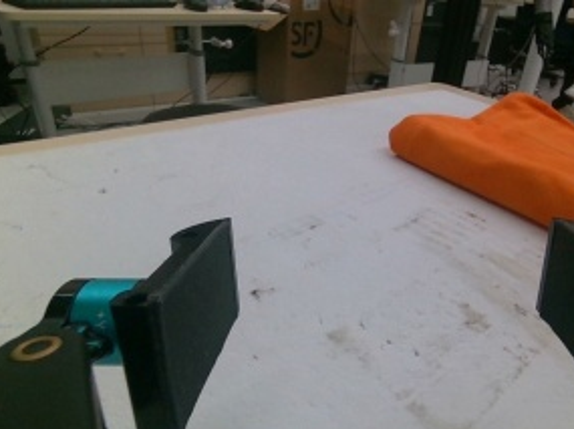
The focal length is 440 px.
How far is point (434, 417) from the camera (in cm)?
18.0
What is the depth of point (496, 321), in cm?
23.5
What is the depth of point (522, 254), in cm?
29.5
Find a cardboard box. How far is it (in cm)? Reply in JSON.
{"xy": [305, 47], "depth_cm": 255.5}
